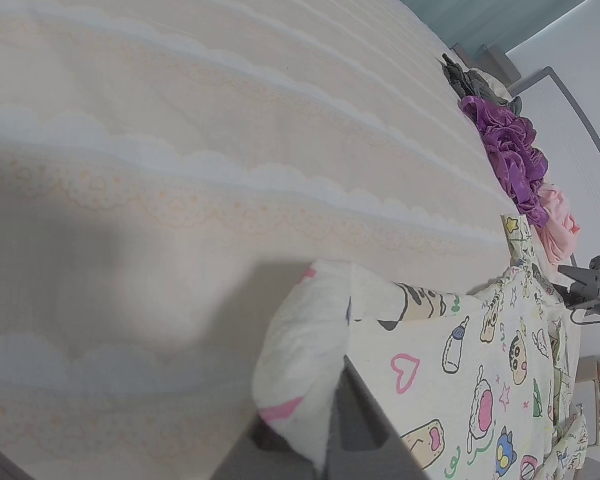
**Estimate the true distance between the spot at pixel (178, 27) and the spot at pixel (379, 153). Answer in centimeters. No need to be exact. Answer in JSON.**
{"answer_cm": 16}

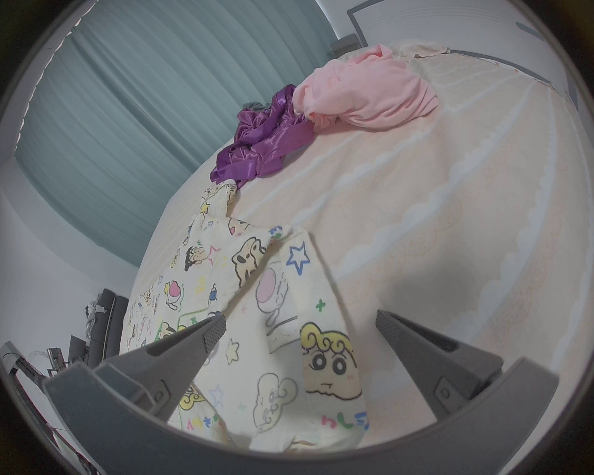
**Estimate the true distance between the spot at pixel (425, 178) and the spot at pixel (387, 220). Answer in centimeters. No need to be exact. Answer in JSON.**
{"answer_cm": 6}

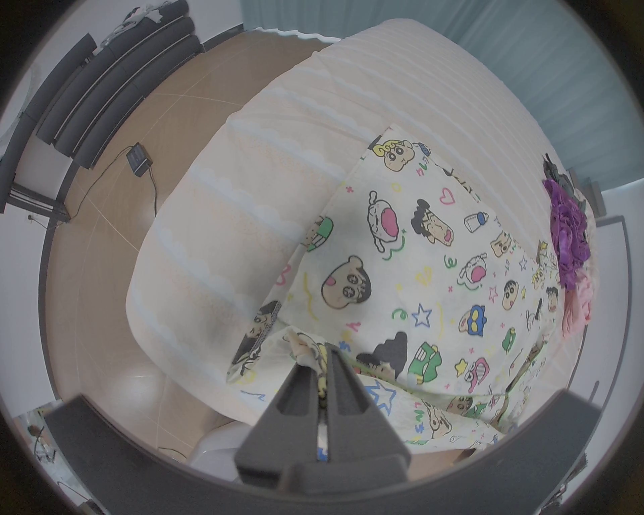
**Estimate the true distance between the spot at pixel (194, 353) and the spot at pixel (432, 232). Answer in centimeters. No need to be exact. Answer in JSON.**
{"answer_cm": 28}

